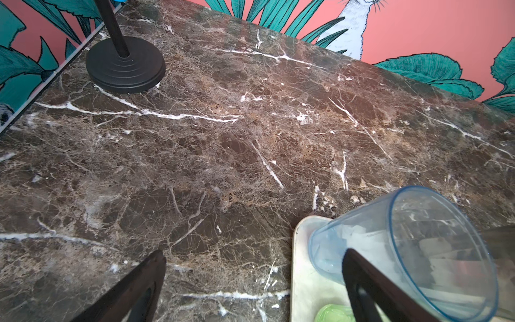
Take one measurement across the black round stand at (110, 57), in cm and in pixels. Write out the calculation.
Actual size ≈ 9.9 cm
Edge pixels: (91, 77), (131, 36)
Apparent size = √((131 - 91)² + (77 - 36)²) = 57 px
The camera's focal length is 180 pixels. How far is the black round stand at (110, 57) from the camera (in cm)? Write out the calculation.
Depth = focal length × actual size / apparent size = 180 × 9.9 / 57 = 31.3 cm
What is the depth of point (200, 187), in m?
0.251
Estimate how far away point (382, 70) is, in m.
0.487
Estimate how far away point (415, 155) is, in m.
0.373
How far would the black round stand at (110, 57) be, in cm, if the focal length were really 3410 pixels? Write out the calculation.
Depth = focal length × actual size / apparent size = 3410 × 9.9 / 57 = 592.3 cm
